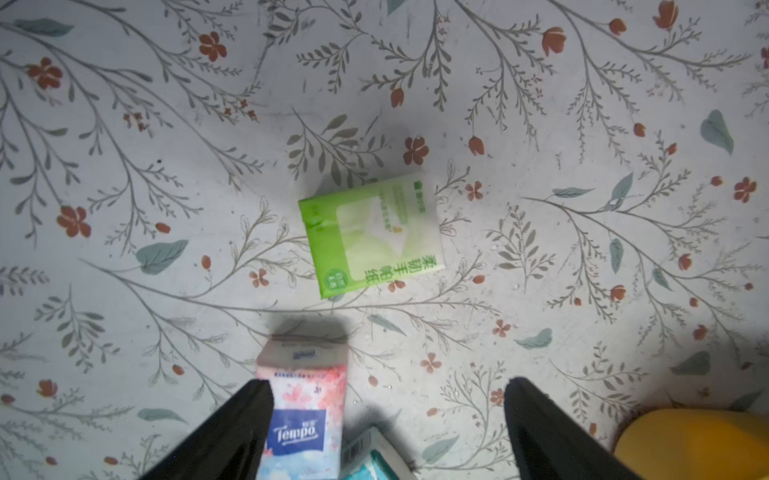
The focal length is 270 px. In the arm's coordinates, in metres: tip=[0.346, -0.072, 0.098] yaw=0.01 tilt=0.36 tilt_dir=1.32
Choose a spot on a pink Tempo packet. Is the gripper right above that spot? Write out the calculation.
Pink Tempo packet: pixel (301, 411)
Where the gripper would land: (371, 304)
Error right in the picture ≈ -0.042 m
Error up in the picture ≈ -0.049 m
Picture right, in the arm's axes = (cos(yaw), sin(yaw)) = (cos(0.01), sin(0.01)) = (1.000, 0.010)
Picture up, in the arm's axes = (-sin(yaw), cos(yaw)) = (-0.010, 1.000)
Move = error right * picture right + error up * picture up = -0.042 * (1.000, 0.010) + (-0.049) * (-0.010, 1.000) = (-0.042, -0.049) m
New position = tip + move = (0.346, -0.072) + (-0.042, -0.049) = (0.304, -0.121) m
Distance to move = sqrt((-0.042)^2 + (-0.049)^2) = 0.065 m
Lined up (within 0.02 m)? 0.065 >= 0.02, so no
